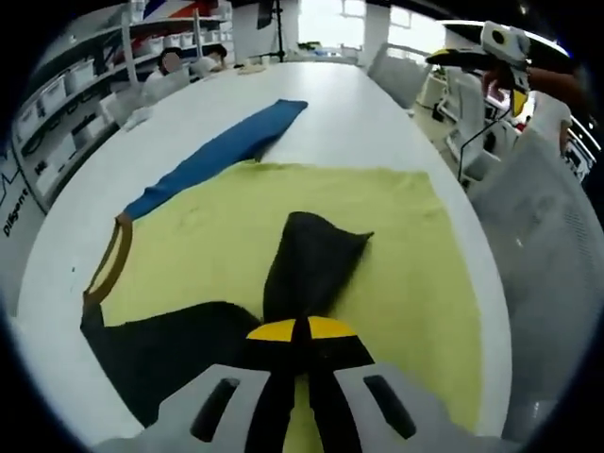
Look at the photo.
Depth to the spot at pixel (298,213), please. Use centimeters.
18.7

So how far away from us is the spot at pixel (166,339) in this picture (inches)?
4.4

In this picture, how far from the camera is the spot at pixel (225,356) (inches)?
4.3

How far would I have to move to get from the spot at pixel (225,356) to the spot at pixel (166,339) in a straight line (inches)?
2.2

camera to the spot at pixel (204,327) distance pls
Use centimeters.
12.3

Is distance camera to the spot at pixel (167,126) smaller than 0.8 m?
yep

